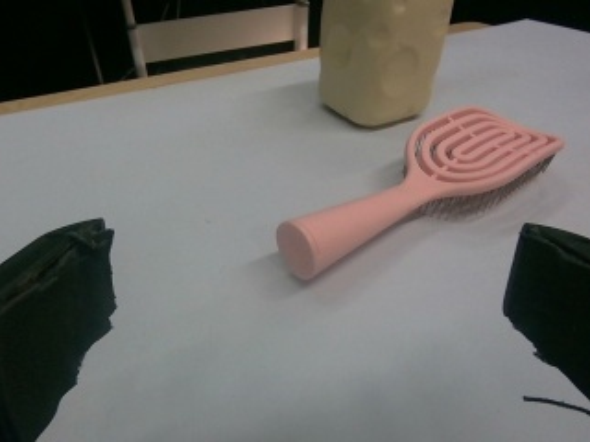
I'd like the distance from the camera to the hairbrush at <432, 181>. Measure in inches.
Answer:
About 9.9 inches
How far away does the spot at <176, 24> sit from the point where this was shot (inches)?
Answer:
About 63.1 inches
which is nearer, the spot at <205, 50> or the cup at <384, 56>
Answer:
The cup at <384, 56>
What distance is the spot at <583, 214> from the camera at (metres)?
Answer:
About 0.267 metres
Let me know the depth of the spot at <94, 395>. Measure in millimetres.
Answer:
About 165 millimetres
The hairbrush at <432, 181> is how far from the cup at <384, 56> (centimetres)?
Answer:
About 12.0 centimetres
